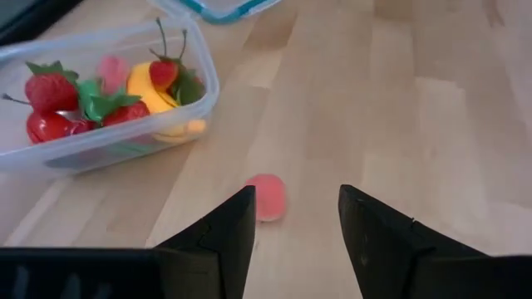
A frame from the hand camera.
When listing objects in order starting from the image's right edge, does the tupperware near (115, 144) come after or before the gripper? After
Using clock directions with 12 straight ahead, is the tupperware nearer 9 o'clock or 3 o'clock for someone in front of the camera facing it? 3 o'clock
